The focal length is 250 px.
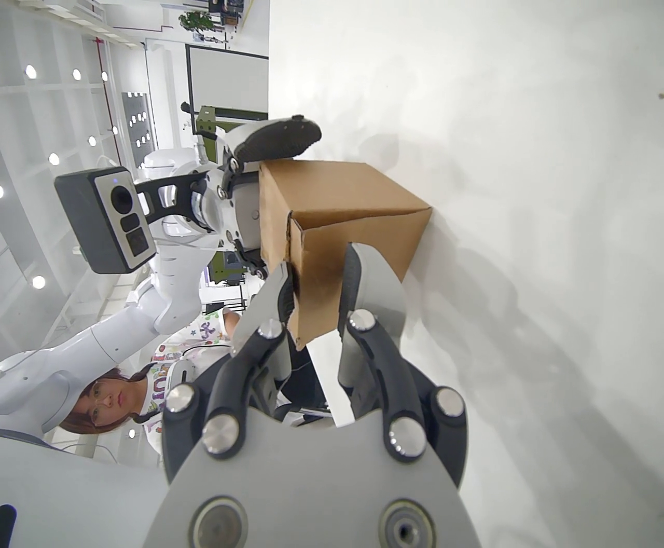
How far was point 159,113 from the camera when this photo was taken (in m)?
5.30

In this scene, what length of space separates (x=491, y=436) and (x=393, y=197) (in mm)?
129

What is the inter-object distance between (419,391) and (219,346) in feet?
3.19

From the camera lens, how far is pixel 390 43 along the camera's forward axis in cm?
15.0

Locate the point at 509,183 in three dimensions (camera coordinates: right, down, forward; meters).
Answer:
(0.076, -0.031, 0.095)

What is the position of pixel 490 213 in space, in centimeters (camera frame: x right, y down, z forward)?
(7.4, -2.1, 10.4)

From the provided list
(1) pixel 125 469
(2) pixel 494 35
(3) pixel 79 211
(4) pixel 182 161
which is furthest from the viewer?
(1) pixel 125 469

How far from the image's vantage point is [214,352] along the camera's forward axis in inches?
35.10

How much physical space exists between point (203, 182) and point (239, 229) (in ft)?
0.22

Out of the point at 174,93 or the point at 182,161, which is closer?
the point at 182,161

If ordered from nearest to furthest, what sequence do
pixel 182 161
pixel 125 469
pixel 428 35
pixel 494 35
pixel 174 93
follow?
pixel 494 35 < pixel 428 35 < pixel 182 161 < pixel 125 469 < pixel 174 93

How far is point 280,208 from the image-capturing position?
4.99 inches

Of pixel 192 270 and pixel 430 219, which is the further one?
pixel 192 270

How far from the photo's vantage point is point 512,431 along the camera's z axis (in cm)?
10.1

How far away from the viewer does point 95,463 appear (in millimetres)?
331

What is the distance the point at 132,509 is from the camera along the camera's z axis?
0.30 m

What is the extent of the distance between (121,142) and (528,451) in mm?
7857

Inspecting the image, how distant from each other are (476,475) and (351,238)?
5.63 inches

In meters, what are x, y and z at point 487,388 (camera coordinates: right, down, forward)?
(0.080, 0.061, 0.112)

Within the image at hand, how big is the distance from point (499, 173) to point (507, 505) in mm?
153

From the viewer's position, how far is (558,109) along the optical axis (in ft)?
0.25

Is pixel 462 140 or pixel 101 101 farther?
pixel 101 101

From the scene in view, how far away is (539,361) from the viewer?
89 millimetres
